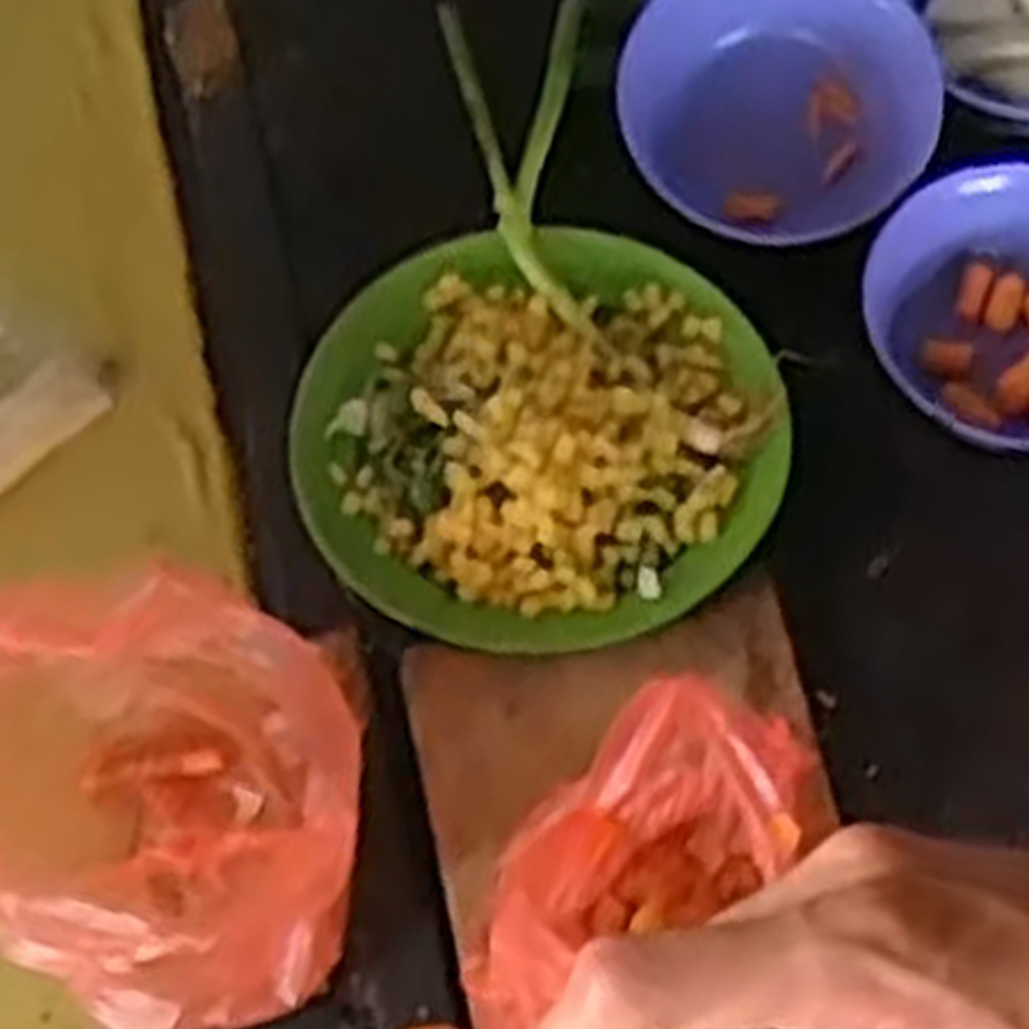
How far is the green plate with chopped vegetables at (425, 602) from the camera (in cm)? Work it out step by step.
Opposite edges: (287, 441), (792, 441)
Physical size ~ 22.2 cm
Apparent size = 792 - 287 = 505 px
Focal length ~ 1830 px
Distance from the camera = focal length * physical size / apparent size = 1830 * 22.2 / 505 = 80.4 cm
